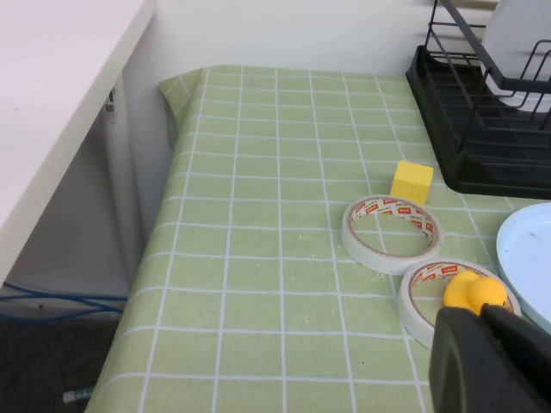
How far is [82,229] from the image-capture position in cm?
94.9

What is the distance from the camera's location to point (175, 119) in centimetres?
80.8

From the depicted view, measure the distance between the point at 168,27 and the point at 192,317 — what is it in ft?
1.611

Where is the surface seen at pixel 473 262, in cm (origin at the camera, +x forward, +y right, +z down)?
(47.8, 18.3, 4.5)

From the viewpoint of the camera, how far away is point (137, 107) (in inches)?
32.32

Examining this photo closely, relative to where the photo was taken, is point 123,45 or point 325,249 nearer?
point 325,249

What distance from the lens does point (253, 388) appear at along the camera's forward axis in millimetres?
367

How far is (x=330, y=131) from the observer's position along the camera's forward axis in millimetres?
645

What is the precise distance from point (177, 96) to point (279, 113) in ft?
0.652

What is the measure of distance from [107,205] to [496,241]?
0.653 m

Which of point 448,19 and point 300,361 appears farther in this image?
point 448,19

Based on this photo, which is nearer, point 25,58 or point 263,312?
point 263,312

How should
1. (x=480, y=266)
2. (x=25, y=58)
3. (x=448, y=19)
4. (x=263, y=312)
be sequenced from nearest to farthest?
1. (x=263, y=312)
2. (x=480, y=266)
3. (x=25, y=58)
4. (x=448, y=19)

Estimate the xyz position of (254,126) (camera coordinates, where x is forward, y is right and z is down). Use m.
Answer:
(0.646, -0.023, -0.109)

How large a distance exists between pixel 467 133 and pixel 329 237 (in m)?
0.195

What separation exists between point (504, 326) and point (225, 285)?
1.155 feet

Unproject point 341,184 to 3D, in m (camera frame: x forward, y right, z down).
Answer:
(0.560, 0.074, -0.031)

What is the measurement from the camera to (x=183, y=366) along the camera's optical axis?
37.7 centimetres

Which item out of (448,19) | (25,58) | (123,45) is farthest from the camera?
(448,19)

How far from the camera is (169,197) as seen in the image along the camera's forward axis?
0.529 m

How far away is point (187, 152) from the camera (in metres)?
0.592

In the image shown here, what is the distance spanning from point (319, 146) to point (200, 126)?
0.149m

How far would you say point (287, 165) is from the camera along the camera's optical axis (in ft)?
1.908
